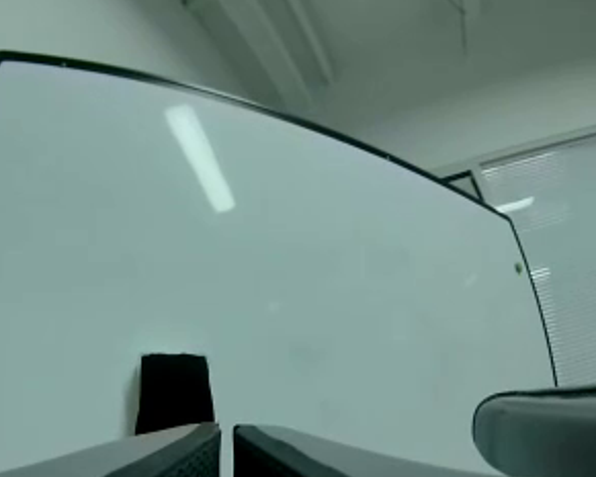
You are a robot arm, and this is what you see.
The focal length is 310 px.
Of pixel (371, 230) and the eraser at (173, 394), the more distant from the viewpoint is pixel (371, 230).
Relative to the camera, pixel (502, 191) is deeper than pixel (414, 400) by 1390 mm.
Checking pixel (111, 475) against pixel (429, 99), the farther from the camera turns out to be pixel (429, 99).
